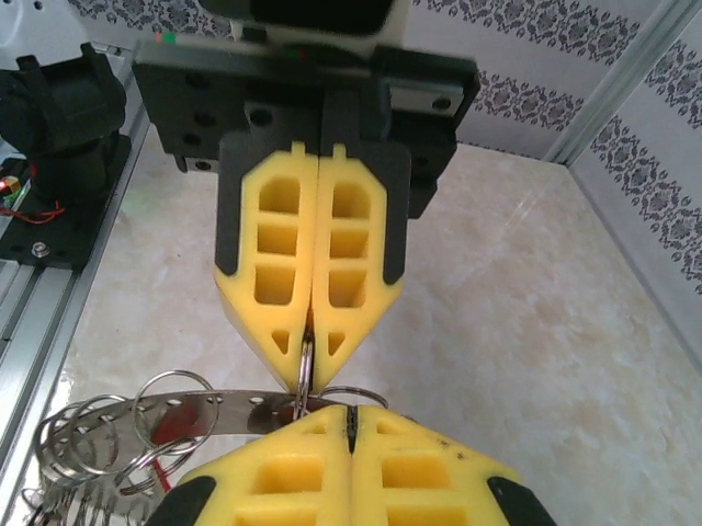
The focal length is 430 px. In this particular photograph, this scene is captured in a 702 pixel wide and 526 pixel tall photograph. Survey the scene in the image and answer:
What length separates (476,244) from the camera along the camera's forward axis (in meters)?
0.581

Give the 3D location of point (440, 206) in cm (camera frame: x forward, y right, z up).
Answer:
(61.4, 12.7, 8.7)

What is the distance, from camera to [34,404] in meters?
0.313

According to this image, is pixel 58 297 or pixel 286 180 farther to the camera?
pixel 58 297

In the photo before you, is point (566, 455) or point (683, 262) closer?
point (566, 455)

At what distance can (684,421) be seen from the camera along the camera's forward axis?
0.485 metres

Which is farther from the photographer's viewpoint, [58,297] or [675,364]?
[675,364]

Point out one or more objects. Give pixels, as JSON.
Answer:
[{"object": "keyring", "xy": [219, 409]}]

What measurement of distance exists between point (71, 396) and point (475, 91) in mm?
349

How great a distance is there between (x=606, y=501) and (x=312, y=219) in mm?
437

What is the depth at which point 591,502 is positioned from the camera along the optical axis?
39.0 cm

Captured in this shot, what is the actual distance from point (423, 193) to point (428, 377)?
0.294m

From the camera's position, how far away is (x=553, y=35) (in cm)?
68.5

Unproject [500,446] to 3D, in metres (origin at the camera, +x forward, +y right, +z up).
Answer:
(0.400, 0.139, -0.167)

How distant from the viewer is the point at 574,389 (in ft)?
1.537

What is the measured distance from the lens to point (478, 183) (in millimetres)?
682

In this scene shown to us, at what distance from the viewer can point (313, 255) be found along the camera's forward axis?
0.381 feet

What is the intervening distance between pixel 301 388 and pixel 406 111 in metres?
0.094
